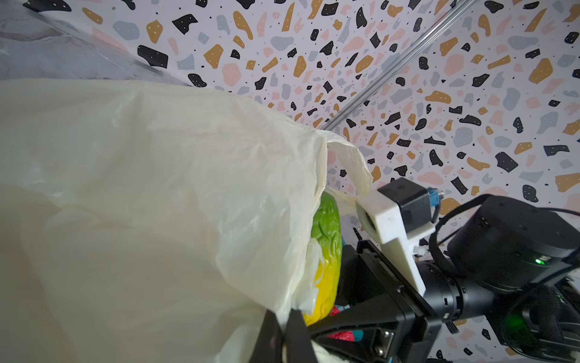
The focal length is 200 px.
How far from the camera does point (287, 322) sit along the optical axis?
0.263 feet

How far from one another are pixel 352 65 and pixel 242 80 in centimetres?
38.4

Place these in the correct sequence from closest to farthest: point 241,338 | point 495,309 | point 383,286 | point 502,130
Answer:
point 241,338 < point 383,286 < point 495,309 < point 502,130

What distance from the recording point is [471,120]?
0.657 metres

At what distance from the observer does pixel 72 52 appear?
31.4 cm

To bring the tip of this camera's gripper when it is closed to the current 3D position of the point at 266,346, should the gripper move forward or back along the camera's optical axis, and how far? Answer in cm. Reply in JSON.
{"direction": "back", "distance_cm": 2.6}

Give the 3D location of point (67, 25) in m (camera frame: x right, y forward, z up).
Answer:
(-0.365, 0.340, 0.260)

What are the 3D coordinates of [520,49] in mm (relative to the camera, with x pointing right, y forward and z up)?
(685, 594, 390)

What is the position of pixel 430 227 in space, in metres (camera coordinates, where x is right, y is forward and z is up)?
(0.111, 0.156, -0.025)

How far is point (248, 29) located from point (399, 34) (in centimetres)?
50.8

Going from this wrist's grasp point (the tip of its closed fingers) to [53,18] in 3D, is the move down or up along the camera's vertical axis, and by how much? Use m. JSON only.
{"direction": "up", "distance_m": 0.315}

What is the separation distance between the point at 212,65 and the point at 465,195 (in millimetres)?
843

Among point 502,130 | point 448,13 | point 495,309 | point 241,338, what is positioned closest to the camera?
point 241,338

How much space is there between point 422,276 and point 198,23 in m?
0.558

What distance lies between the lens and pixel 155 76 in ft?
1.373

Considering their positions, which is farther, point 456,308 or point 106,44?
point 106,44

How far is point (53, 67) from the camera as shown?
28.3 centimetres

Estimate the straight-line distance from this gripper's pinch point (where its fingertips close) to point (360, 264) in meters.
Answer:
0.132

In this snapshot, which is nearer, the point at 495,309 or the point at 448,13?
the point at 495,309

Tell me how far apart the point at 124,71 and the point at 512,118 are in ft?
3.275

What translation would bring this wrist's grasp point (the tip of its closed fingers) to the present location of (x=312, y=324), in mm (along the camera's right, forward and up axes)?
(21, 63, -45)

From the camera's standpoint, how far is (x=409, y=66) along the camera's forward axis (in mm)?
748

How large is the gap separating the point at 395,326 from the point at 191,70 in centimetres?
59.2

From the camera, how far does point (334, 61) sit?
645mm

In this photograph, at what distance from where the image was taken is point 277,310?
8.1 cm

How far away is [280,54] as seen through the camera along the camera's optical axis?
0.551 metres

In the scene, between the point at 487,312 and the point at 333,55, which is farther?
the point at 333,55
